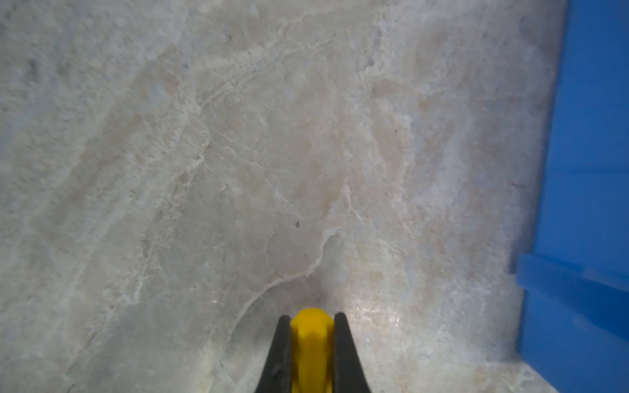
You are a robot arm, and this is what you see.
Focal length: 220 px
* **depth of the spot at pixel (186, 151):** 3.7 in.
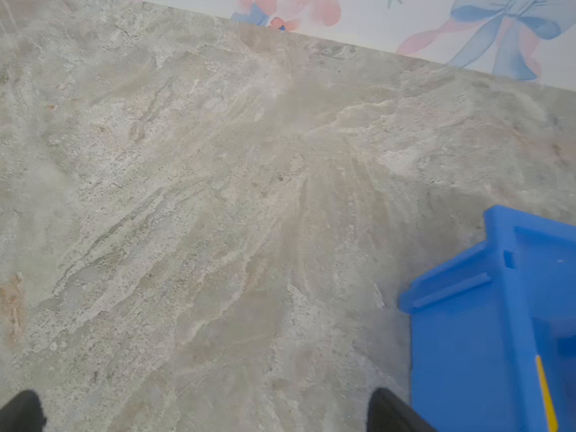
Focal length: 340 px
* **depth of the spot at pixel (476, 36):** 19.7 in.
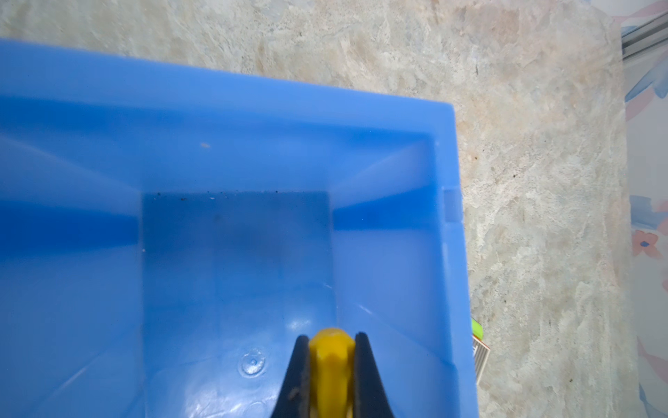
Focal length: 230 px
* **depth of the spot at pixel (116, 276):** 4.7 in.
